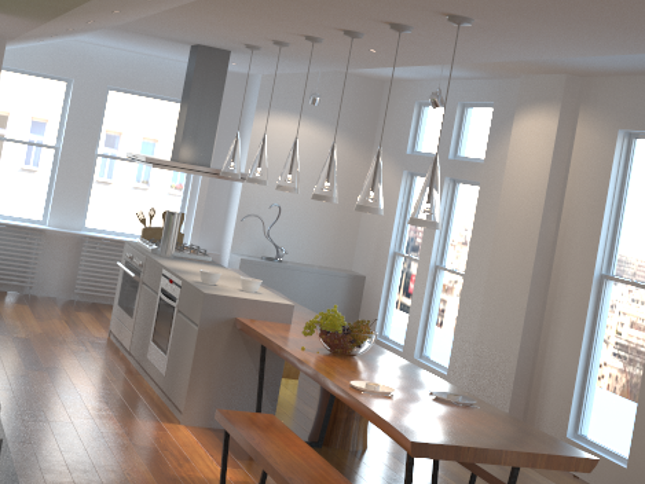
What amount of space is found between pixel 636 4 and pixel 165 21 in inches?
177

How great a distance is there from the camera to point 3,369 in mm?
8452

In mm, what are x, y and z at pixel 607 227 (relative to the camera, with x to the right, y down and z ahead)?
(1949, -100, 8313)

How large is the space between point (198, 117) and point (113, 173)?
2.84 m

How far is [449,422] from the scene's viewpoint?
18.1ft

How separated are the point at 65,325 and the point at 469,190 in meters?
3.68

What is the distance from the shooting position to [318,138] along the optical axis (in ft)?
40.5

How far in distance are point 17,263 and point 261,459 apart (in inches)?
271

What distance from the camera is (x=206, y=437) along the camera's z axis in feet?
24.6

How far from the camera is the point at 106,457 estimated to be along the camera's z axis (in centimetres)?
668

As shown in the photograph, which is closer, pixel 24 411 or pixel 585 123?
pixel 24 411

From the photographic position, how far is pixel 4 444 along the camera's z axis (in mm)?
5170

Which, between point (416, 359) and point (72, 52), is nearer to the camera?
point (416, 359)

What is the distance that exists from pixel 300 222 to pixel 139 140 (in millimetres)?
1839

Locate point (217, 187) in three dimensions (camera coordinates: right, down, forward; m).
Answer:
(-1.07, -0.56, 12.53)

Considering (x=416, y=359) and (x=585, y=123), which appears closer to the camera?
(x=585, y=123)

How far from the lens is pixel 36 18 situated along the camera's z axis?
676 centimetres

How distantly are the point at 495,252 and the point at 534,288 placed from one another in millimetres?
640

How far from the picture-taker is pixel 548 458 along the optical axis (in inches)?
205

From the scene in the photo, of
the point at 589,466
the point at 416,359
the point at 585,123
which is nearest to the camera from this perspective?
the point at 589,466

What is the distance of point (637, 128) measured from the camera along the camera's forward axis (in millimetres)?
8048

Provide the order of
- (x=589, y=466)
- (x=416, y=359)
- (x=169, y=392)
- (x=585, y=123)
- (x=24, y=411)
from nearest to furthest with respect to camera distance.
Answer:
(x=589, y=466), (x=24, y=411), (x=169, y=392), (x=585, y=123), (x=416, y=359)

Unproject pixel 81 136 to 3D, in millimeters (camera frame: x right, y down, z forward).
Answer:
(-2384, -1047, 12121)
